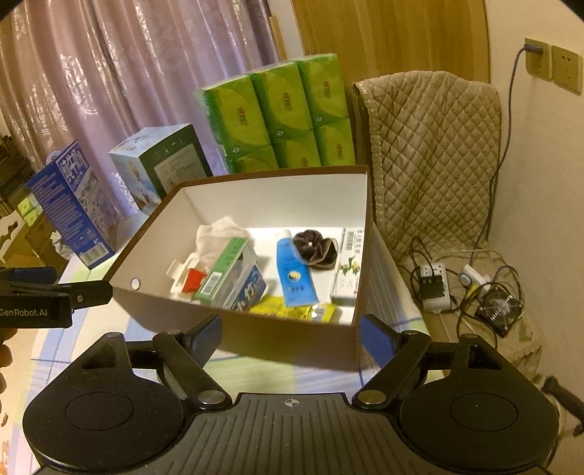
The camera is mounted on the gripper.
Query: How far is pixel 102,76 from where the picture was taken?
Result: 94.8 centimeters.
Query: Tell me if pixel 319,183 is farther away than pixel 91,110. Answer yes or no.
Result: No.
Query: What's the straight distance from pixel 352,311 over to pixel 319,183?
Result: 19.0 centimeters.
